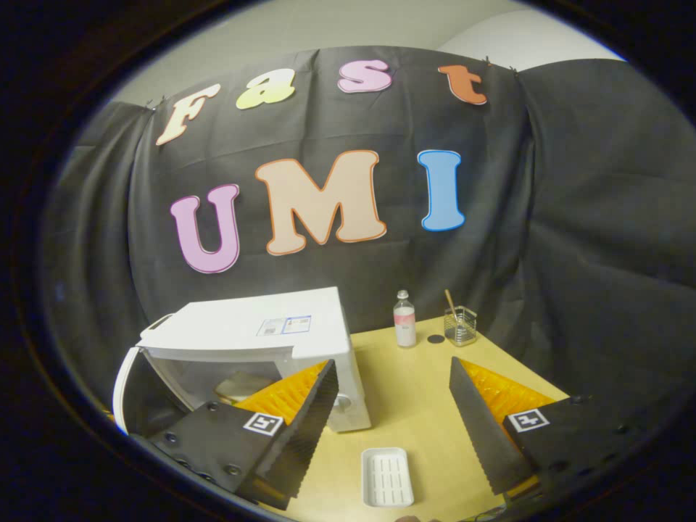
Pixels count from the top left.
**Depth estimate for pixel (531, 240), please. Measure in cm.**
69.7 cm

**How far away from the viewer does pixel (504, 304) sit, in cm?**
78.2 cm

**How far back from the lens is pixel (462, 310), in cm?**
63.9 cm

